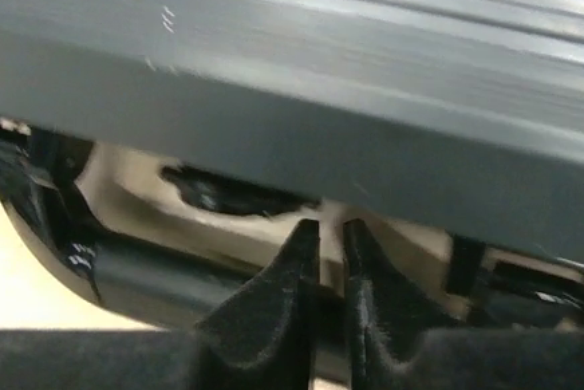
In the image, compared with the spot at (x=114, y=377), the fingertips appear higher.
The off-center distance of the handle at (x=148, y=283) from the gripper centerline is 0.047 m left.
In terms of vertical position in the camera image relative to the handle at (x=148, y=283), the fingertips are further up.
